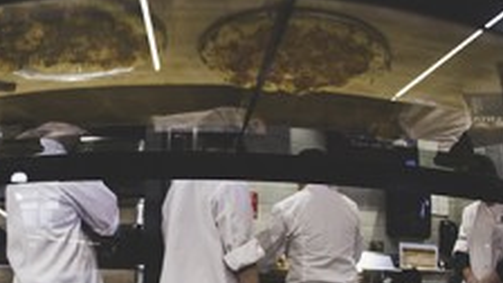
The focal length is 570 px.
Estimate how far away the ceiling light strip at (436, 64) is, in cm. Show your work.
Edges: (391, 100), (482, 29)
Physical size: about 10.5 cm
Apparent size = sqrt((482 - 391)^2 + (100 - 29)^2) = 115 px
Distance from the camera = focal length * physical size / apparent size = 570 * 10.5 / 115 = 52.0 cm
